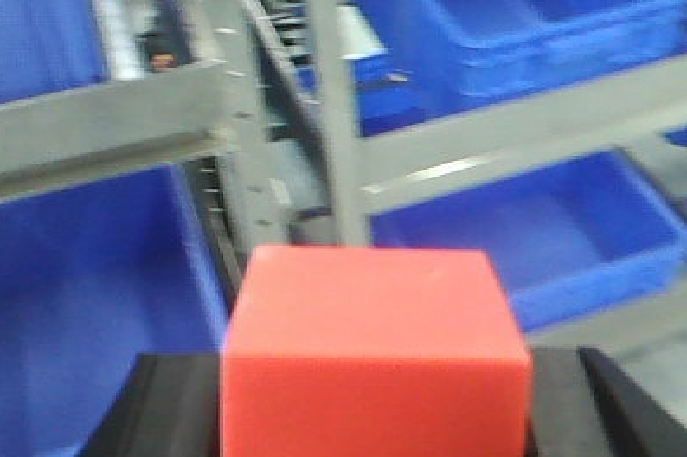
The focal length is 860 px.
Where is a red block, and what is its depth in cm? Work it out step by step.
Pixel: (378, 362)
Edges: (222, 426), (525, 433)
Size in the image = sqrt((525 - 222)^2 + (433 - 426)^2) = 303 px
True size ≈ 3.3 cm
Distance = focal length * true size / size in the image = 860 * 3.3 / 303 = 9.4 cm
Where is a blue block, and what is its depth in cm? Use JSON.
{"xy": [578, 236], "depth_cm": 153.3}
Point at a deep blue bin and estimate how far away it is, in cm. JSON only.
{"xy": [59, 284], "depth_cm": 135.6}
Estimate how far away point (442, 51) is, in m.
1.095
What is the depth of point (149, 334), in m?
1.258
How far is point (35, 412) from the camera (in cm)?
118.1
